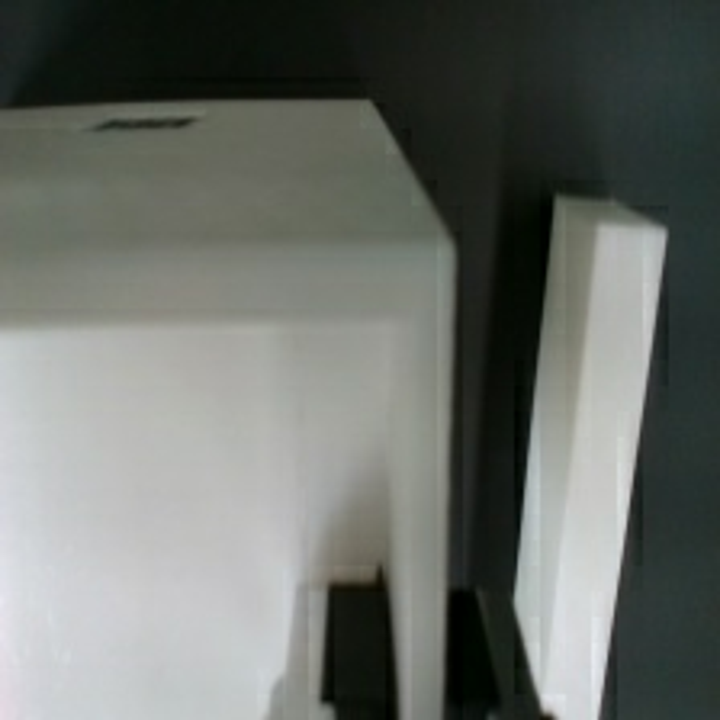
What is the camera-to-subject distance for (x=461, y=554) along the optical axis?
0.631ft

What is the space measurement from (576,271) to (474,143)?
39mm

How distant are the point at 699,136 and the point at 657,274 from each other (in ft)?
0.149

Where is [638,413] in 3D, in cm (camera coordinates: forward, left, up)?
(15.4, -8.2, -1.0)

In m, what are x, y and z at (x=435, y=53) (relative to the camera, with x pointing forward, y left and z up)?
(0.160, -0.022, 0.053)

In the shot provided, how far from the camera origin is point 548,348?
175 millimetres

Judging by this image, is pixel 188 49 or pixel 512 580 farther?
pixel 512 580

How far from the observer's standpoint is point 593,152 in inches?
6.64

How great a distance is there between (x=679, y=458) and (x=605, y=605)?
0.172ft

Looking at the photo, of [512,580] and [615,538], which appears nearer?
[615,538]

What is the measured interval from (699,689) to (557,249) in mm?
130

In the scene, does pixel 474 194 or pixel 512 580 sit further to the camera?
pixel 512 580

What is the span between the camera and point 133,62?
15.6cm

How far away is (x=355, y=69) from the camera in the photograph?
160 millimetres

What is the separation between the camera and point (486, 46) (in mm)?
161

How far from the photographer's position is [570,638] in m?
0.167

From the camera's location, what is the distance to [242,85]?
6.25 inches

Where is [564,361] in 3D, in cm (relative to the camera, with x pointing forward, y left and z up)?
(16.3, -6.4, -0.1)

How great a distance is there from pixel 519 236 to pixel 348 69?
2.55 inches

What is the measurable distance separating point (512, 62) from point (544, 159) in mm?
21

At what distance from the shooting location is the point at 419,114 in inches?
6.42
